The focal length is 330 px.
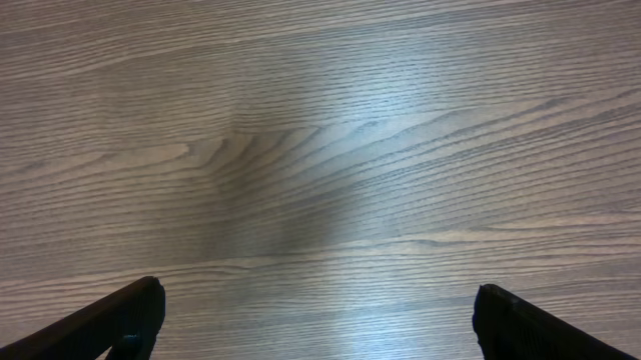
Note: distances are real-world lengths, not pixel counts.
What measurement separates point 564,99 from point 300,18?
26.9cm

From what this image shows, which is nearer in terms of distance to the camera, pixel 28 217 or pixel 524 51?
pixel 524 51

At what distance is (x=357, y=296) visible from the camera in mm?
342

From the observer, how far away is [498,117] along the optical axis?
12.55 inches

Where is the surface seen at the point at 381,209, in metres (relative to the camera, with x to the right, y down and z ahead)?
(0.060, 0.029, 0.330)

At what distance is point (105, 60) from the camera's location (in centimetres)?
31.2

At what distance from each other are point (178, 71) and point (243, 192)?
0.437 feet

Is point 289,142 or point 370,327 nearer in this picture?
point 289,142

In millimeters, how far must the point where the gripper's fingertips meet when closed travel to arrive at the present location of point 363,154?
240

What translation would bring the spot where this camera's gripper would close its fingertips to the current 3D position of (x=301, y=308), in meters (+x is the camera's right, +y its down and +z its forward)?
(-0.020, 0.102, 0.249)

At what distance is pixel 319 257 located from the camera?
337mm

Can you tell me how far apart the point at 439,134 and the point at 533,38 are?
0.127 metres

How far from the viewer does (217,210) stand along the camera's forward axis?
13.02 inches

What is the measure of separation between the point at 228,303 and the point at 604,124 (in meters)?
0.423

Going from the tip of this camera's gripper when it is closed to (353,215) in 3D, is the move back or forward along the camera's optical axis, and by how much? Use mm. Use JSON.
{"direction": "forward", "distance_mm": 236}

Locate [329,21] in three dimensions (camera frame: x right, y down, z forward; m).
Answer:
(0.007, -0.152, 0.308)

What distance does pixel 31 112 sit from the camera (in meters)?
0.318

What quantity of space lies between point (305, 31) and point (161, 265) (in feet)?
0.912

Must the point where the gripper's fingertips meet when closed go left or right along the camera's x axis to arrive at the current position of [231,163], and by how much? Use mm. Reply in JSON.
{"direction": "left", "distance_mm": 89}

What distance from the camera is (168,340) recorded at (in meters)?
0.348

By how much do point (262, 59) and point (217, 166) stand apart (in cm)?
11.4

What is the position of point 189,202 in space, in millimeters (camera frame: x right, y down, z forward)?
(-134, 22, 329)

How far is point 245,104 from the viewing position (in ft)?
1.042

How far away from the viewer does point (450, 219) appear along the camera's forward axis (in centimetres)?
33.2
